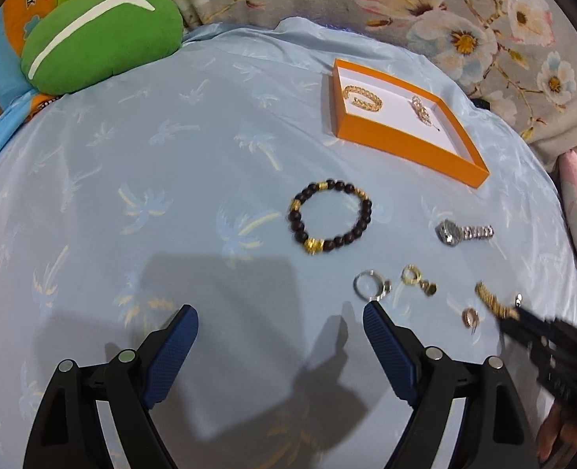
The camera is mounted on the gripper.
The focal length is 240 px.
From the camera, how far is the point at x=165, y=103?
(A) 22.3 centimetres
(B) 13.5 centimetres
A
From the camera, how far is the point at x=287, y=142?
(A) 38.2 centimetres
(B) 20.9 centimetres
B
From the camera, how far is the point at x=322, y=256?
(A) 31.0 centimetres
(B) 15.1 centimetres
B
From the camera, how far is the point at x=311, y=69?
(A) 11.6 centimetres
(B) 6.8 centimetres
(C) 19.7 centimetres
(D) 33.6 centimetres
D
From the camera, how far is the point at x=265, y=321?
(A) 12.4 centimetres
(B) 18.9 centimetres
A
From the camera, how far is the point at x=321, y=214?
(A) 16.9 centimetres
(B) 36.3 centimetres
A
